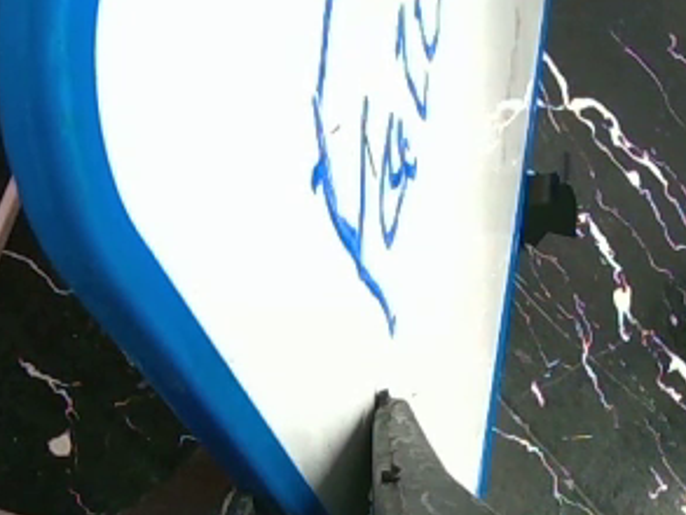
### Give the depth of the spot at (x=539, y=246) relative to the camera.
Estimated at 0.335 m.

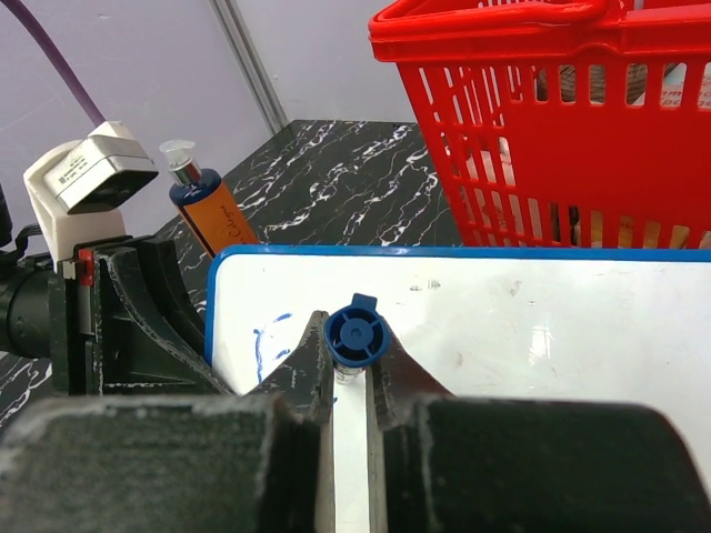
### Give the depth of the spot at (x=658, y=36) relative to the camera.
Estimated at 0.188 m.

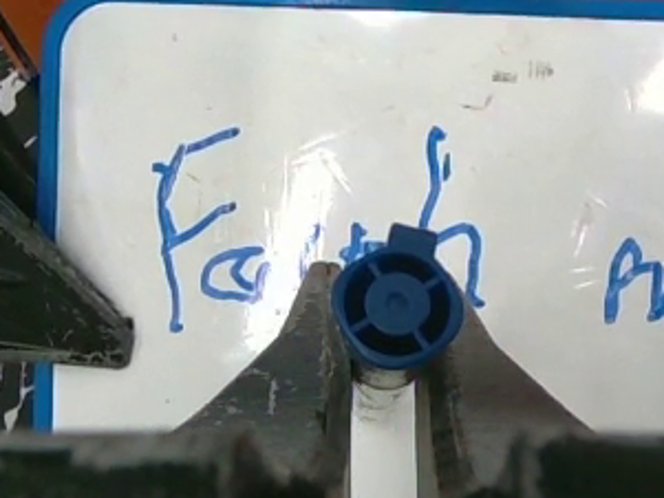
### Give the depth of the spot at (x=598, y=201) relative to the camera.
Estimated at 0.224 m.

